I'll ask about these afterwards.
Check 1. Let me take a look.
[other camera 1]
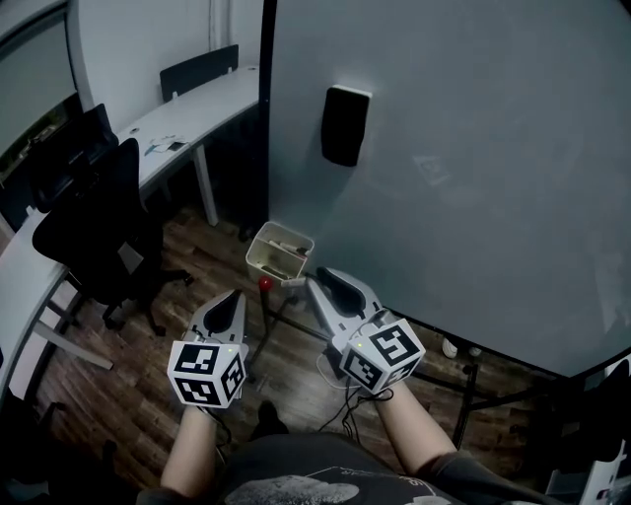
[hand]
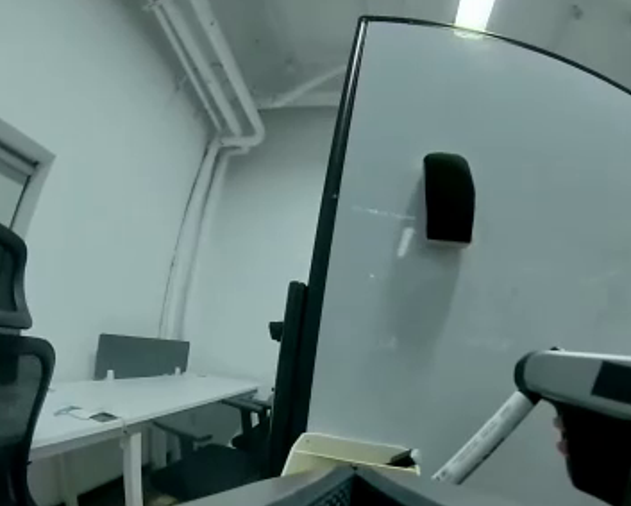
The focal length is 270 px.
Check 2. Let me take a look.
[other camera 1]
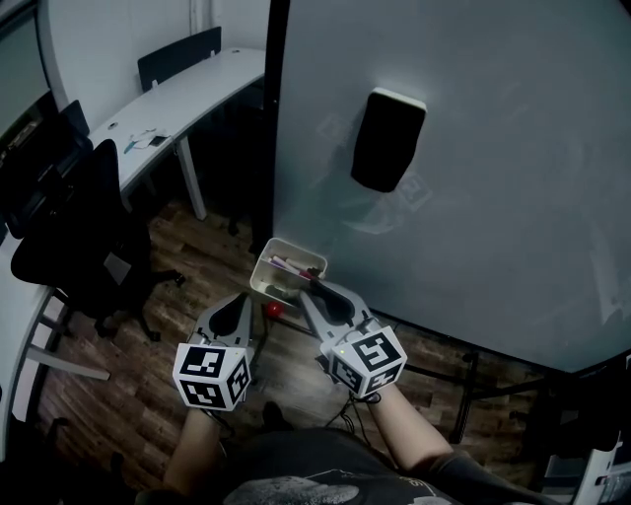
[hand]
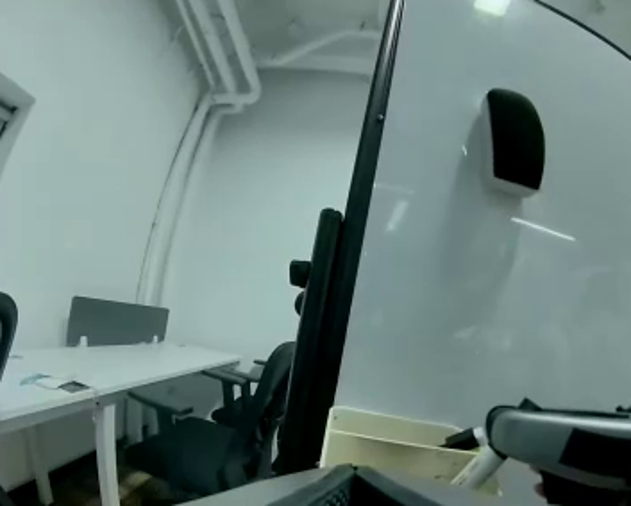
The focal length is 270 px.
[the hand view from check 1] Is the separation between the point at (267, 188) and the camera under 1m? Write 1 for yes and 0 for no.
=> 0
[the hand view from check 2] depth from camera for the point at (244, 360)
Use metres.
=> 1.77m
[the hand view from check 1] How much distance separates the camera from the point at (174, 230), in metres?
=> 2.12m
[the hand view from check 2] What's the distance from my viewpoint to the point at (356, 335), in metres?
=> 0.22m
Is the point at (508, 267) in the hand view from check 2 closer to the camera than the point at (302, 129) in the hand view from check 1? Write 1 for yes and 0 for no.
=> 1
